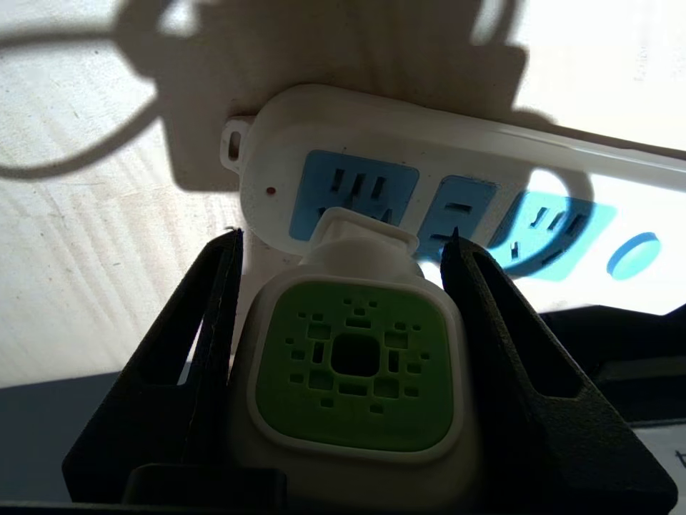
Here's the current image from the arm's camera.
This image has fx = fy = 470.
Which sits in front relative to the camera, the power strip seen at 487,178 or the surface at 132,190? The power strip seen at 487,178.
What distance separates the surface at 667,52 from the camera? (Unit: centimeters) Roughly 17.5 cm.
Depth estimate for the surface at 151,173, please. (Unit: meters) Roughly 0.182 m.
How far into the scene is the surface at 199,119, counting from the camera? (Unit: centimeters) Roughly 17.0 cm.
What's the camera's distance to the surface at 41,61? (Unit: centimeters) Roughly 14.9 cm.
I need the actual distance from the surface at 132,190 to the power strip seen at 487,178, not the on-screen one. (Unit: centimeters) Roughly 13.7 cm.
